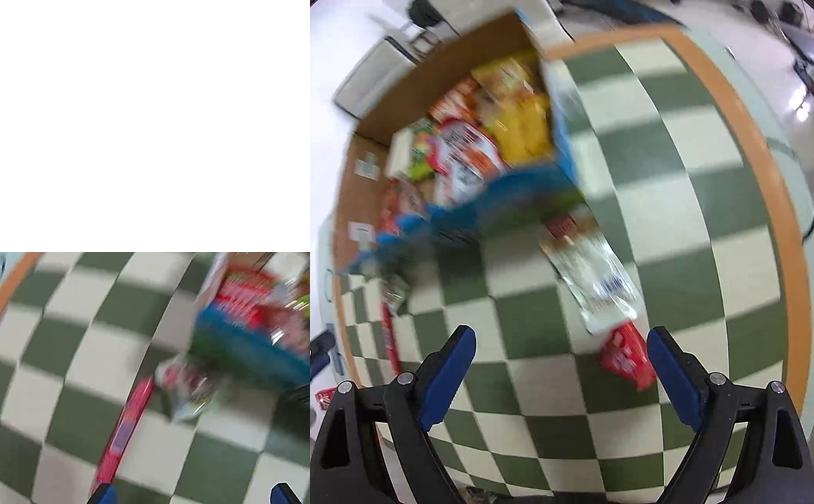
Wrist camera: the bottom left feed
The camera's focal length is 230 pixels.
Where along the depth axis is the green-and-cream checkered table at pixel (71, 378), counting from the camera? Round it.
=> 26cm
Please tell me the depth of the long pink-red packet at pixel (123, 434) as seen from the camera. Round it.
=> 23cm
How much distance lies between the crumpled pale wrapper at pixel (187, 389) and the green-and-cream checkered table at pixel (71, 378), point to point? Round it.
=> 14cm
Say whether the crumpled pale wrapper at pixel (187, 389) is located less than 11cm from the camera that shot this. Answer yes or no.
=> No
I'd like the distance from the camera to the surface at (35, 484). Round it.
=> 23cm
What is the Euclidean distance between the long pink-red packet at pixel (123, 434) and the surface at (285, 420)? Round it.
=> 19cm
